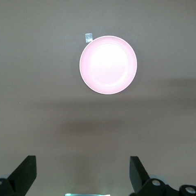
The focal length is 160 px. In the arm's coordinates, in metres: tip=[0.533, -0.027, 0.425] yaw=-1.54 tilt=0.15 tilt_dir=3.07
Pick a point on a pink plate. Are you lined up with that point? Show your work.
Pink plate: pixel (108, 64)
Spot straight below the gripper: (92, 89)
Gap right in the picture ≈ 0.059 m
Gap up in the picture ≈ 0.086 m
Picture right, in the arm's axes = (cos(yaw), sin(yaw)) = (cos(-1.54), sin(-1.54)) = (0.031, -1.000)
Picture up, in the arm's axes = (-sin(yaw), cos(yaw)) = (1.000, 0.031)
Move = gap right × picture right + gap up × picture up = 0.059 × (0.031, -1.000) + 0.086 × (1.000, 0.031) = (0.088, -0.056) m
Target = tip + move = (0.533, -0.027) + (0.088, -0.056) = (0.621, -0.083) m
Distance to move = √(0.088² + (-0.056)²) = 0.104 m
Lined up (within 0.02 m)? 0.104 ≥ 0.02, so no
